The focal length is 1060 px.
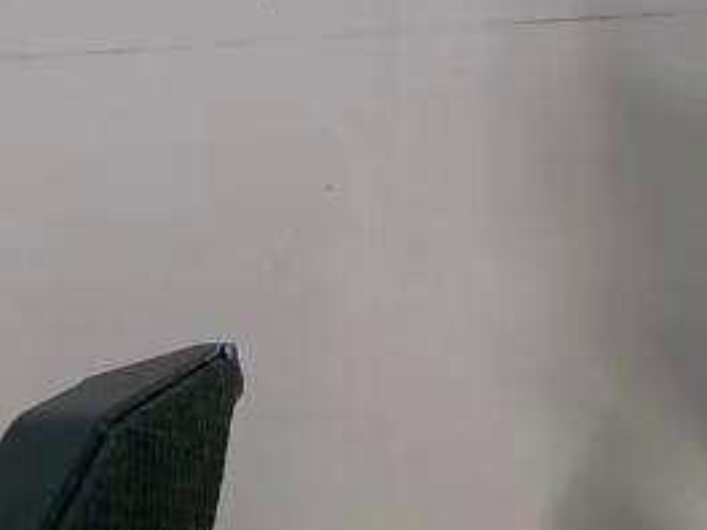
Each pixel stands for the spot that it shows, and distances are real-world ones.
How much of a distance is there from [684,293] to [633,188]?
0.112ft

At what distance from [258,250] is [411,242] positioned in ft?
0.09

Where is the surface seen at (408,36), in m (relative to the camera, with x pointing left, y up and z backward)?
(-0.014, 0.058, -0.271)

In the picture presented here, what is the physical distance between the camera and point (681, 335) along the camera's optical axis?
0.18 m

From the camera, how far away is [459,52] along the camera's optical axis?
26.2 cm

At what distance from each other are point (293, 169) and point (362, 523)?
0.09 metres

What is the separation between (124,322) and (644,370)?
0.291ft

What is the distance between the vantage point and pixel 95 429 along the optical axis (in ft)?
0.25

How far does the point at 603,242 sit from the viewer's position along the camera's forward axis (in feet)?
0.66

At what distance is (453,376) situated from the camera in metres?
0.17

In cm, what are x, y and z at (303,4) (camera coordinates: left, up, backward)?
(1.2, 6.9, -28.6)

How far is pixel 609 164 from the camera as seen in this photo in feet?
0.72

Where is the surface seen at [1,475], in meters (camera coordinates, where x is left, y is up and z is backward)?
(0.023, -0.014, -0.074)

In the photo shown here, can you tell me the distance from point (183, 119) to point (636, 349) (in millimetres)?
117

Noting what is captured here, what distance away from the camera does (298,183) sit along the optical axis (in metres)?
0.22

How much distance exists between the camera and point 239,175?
0.22 m

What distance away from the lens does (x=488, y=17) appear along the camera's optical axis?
0.910 feet

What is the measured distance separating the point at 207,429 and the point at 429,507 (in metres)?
0.07
